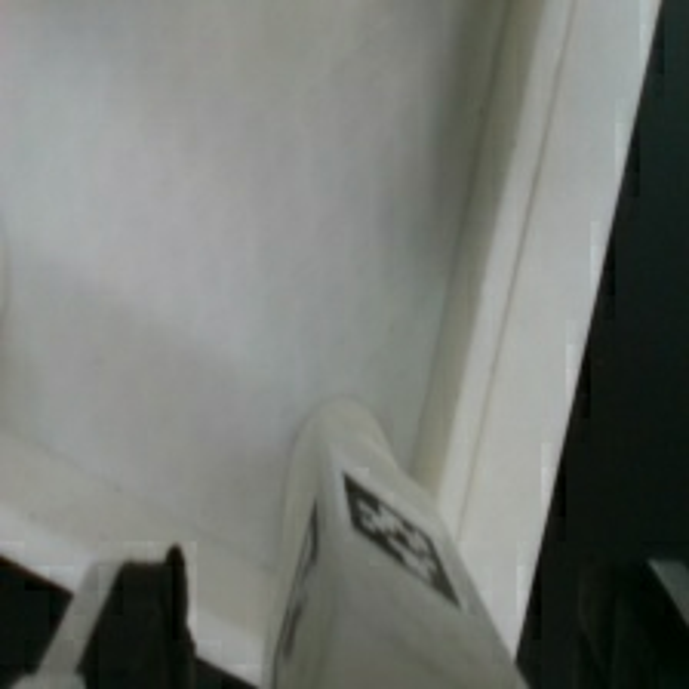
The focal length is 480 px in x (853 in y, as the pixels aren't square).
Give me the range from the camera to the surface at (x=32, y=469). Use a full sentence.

The z-distance from the camera to the surface at (x=32, y=469) is 12.8cm.

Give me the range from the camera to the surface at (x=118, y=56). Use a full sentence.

The z-distance from the camera to the surface at (x=118, y=56) is 13.3cm.

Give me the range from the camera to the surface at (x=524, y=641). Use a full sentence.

The z-distance from the camera to the surface at (x=524, y=641) is 15.5cm.

